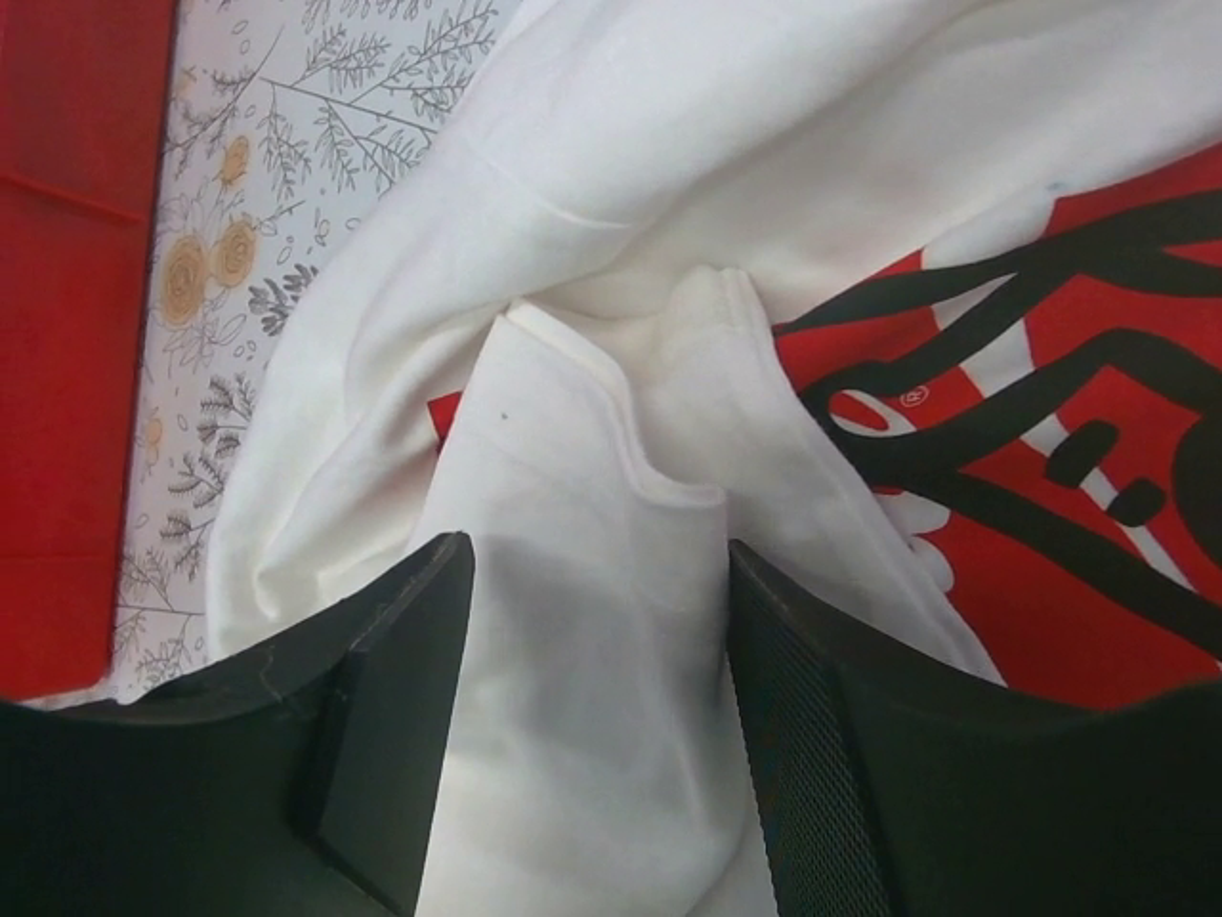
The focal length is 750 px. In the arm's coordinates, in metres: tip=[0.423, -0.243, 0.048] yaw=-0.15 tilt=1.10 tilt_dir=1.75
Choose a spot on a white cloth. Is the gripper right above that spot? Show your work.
White cloth: pixel (592, 438)
Spot straight below the gripper: (593, 555)
Offset right in the picture: about 0.002 m
Offset up in the picture: about 0.023 m
Picture right, in the arm's axes = (cos(yaw), sin(yaw)) = (cos(-0.15), sin(-0.15)) = (0.989, -0.149)
Picture up, in the arm's axes = (-sin(yaw), cos(yaw)) = (0.149, 0.989)
Move = offset right * picture right + offset up * picture up = 0.002 * (0.989, -0.149) + 0.023 * (0.149, 0.989) = (0.005, 0.022) m
New position = tip + move = (0.423, -0.243) + (0.005, 0.022) = (0.428, -0.221) m
Length of the move = sqrt(0.005^2 + 0.022^2) = 0.023 m
Lined up (within 0.02 m)? 0.023 >= 0.02, so no
